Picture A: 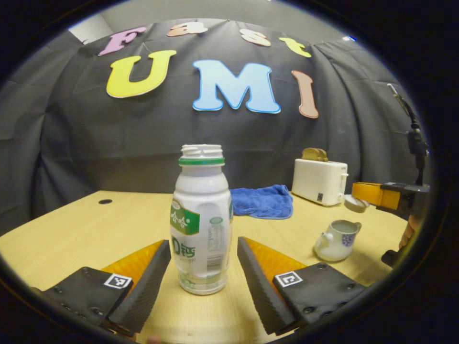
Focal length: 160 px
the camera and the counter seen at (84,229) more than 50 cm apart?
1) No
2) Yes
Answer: 1
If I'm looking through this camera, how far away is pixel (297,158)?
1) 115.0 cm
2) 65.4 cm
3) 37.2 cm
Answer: 2
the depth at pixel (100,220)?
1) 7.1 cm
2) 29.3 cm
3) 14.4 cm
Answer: 2
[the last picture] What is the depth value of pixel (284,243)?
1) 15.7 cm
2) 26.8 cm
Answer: 2
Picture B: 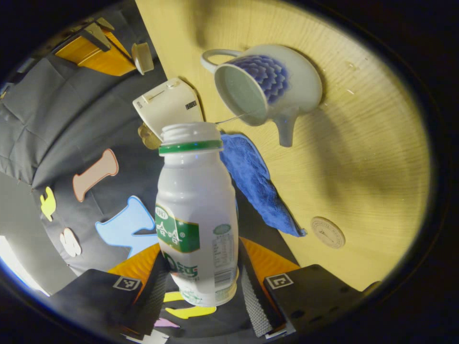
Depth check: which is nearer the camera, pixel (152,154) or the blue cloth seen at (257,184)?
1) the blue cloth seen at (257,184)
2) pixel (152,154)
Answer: 1
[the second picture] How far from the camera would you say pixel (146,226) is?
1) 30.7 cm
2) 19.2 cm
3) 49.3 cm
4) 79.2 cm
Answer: 3
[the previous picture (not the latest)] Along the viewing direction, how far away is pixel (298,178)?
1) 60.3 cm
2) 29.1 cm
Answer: 1
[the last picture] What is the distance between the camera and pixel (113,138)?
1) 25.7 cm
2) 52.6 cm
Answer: 2
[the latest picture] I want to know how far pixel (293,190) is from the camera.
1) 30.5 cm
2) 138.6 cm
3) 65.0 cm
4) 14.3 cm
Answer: 1
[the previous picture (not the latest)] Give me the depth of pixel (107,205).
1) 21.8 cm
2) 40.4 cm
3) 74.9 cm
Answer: 2
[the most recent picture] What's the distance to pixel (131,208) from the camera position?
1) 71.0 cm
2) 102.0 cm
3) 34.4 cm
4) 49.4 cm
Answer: 4
